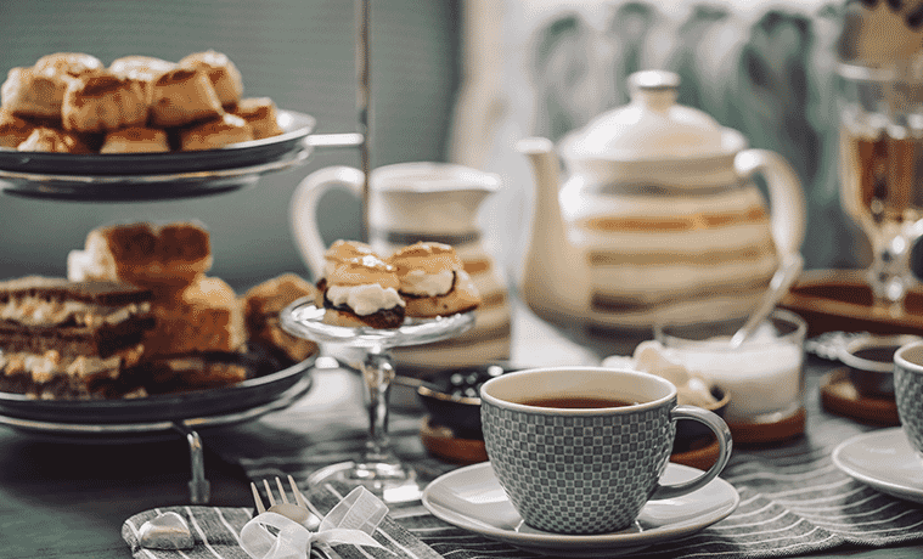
**Question:** Tell me the actual length of the grey teacup at (x=587, y=445). Round it.
**Answer:** I'd put the grey teacup at (x=587, y=445) at 12 cm.

**Question:** In the real world, how wide is the teapot at (x=656, y=216)? Round it.
**Answer:** I'd say 20 cm.

**Question:** Estimate the actual length of the plate of pastries at (x=386, y=295). Round it.
**Answer:** About 11 cm.

**Question:** What would you say the width of the glass cake stand at (x=377, y=390) is? Round it.
**Answer:** 11 cm, roughly.

